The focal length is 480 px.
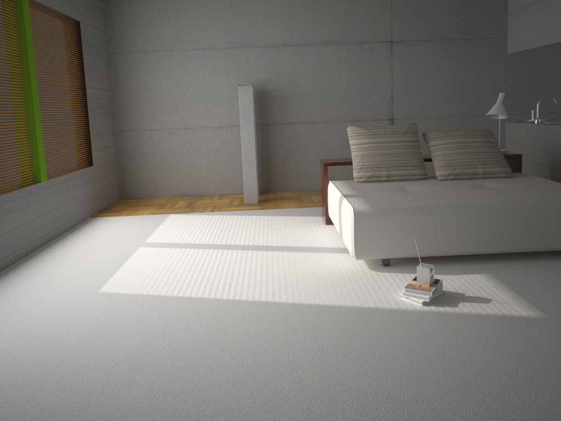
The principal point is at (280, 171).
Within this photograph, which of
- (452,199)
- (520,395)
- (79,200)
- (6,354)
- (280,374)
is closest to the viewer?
(520,395)

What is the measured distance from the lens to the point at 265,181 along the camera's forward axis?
7.87 m

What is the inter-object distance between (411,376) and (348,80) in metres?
5.85

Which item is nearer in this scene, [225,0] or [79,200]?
[79,200]

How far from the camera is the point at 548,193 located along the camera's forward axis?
4190 mm

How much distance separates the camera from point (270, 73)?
25.1 ft

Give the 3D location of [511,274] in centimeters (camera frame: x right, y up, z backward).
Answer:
(178, -79, -374)

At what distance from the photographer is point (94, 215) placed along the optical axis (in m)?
6.64

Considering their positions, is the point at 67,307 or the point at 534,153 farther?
the point at 534,153

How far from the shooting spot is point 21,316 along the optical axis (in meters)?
3.33

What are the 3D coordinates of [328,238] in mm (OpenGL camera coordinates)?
(496, -686, -4959)

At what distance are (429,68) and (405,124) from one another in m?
2.70

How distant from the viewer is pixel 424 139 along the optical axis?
5.46 m

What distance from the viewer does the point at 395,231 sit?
12.8 feet

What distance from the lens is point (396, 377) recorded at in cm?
239

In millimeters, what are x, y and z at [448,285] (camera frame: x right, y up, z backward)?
(1237, -836, -3567)

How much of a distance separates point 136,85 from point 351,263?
16.4ft

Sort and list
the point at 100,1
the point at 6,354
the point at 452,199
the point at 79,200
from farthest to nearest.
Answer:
the point at 100,1, the point at 79,200, the point at 452,199, the point at 6,354

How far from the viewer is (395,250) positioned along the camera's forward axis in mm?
3933

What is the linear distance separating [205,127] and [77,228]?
264 cm

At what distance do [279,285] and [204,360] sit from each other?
1164 millimetres

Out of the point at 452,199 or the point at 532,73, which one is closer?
the point at 452,199

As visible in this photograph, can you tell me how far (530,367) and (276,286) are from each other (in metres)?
1.80
